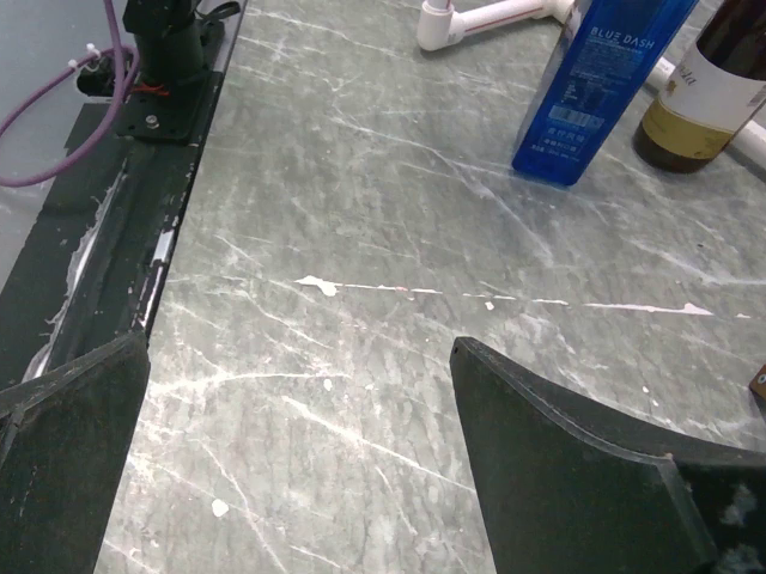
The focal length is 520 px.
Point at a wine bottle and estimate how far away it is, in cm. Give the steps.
Position in the image: (753, 44)
Edges: (692, 47), (760, 107)
Span in pixels = √((760 - 692)² + (107 - 47)²) = 91 px
Actual span ≈ 7.3 cm
Distance from the camera = focal length × actual span / span in pixels = 520 × 7.3 / 91 = 41.7 cm
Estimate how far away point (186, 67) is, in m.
0.509
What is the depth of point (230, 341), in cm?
38.2
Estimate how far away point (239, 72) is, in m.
0.558
